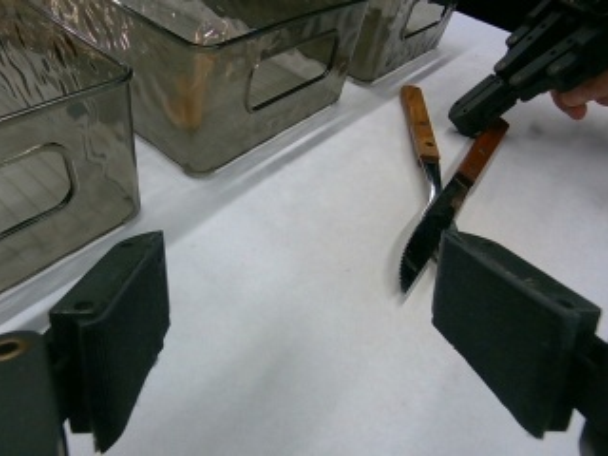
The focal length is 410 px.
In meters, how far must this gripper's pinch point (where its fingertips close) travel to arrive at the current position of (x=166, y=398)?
0.083

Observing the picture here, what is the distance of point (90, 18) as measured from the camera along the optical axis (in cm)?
21.2

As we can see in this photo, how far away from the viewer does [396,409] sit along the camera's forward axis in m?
0.166

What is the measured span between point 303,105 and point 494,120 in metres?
0.151

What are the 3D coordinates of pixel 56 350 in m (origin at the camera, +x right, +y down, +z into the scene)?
(-0.041, 0.020, 0.064)

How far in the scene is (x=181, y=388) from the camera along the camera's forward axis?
0.500 feet

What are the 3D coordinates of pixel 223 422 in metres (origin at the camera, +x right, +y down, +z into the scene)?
(-0.030, 0.071, 0.148)

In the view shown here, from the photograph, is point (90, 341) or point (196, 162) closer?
point (90, 341)

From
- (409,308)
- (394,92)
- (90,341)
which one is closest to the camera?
(90,341)

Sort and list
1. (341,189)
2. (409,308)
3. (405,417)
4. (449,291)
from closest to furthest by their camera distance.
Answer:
1. (449,291)
2. (405,417)
3. (409,308)
4. (341,189)

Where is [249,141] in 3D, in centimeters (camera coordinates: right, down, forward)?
(-3.3, -5.2, 24.8)

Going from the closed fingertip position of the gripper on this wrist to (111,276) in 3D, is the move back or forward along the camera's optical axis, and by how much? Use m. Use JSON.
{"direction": "back", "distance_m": 0.039}

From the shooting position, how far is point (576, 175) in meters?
0.314

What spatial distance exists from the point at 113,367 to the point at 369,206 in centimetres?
19.5

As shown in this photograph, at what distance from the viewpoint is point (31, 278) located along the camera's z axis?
167 millimetres

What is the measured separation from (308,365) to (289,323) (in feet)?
0.066

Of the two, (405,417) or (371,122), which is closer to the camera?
(405,417)

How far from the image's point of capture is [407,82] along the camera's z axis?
36.7 cm

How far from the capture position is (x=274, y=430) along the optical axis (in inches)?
5.89

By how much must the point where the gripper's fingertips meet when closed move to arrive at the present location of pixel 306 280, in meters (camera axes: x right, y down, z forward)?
(0.001, 0.018, 0.086)

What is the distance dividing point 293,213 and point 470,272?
0.478ft

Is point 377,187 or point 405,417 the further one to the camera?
point 377,187

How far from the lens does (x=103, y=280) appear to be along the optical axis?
73 millimetres

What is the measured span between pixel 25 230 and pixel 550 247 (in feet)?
0.889

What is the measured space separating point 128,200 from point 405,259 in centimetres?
13.9

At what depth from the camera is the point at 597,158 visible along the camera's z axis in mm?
338

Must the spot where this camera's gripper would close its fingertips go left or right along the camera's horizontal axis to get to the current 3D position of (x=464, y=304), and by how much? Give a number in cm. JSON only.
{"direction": "right", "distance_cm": 3.5}
